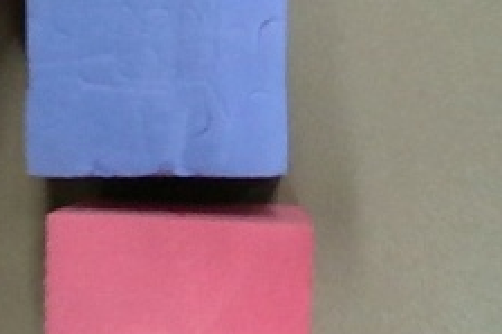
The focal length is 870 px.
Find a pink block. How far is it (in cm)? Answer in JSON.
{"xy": [175, 310], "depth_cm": 18.6}
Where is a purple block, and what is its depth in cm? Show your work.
Pixel: (155, 7)
Edge pixels: (28, 41), (285, 41)
Size in the image = 285 - 28 = 257 px
Actual size ≈ 5.7 cm
Distance from the camera = focal length × actual size / size in the image = 870 × 5.7 / 257 = 19.3 cm
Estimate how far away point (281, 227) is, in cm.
18.5
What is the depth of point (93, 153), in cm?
19.2
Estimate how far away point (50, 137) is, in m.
0.192
